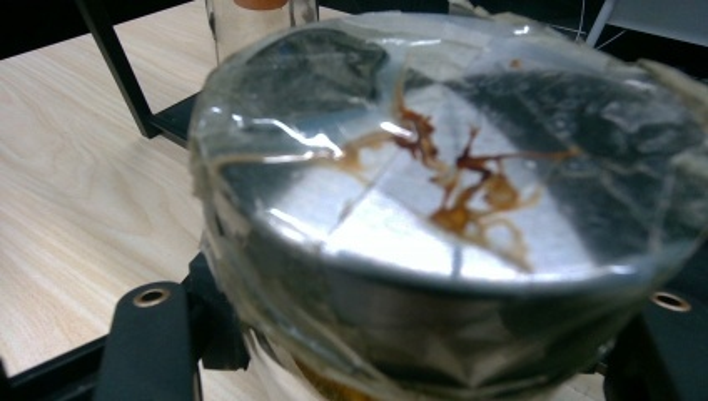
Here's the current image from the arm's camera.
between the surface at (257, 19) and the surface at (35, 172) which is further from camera the surface at (35, 172)
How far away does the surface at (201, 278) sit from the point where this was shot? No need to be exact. around 8 cm
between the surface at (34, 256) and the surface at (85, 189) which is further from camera the surface at (85, 189)
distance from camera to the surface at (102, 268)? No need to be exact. around 19 cm
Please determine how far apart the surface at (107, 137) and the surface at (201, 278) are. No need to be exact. around 25 cm
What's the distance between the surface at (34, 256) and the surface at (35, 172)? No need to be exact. around 8 cm
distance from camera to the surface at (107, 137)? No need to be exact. around 26 cm
